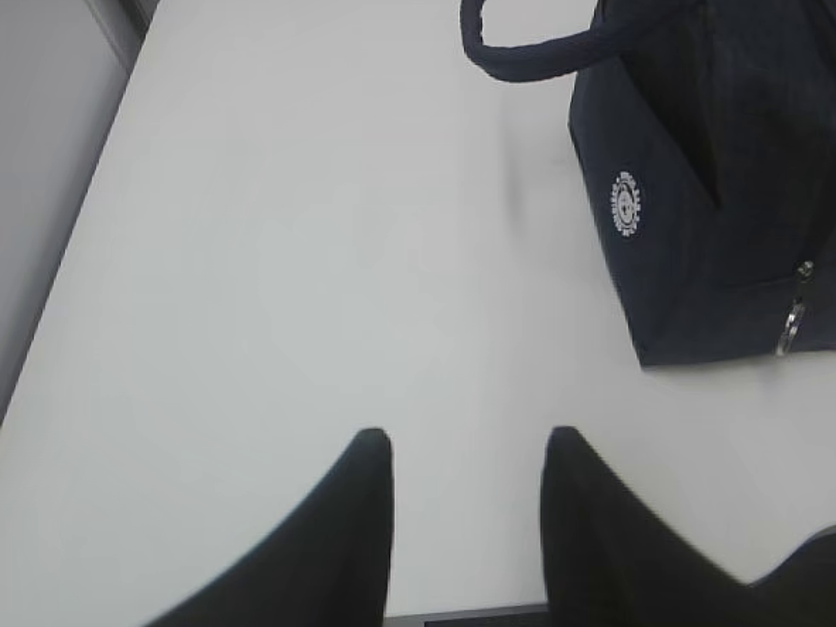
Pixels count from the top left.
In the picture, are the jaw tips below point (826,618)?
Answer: No.
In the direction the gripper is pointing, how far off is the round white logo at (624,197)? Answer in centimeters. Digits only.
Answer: 27.7
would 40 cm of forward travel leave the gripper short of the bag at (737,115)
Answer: No.
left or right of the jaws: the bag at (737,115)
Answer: right
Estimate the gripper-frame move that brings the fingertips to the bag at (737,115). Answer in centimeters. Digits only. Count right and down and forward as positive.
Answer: 10.6, -4.3, 18.0
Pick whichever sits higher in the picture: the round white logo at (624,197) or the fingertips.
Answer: The round white logo at (624,197).
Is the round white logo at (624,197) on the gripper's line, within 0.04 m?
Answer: No.
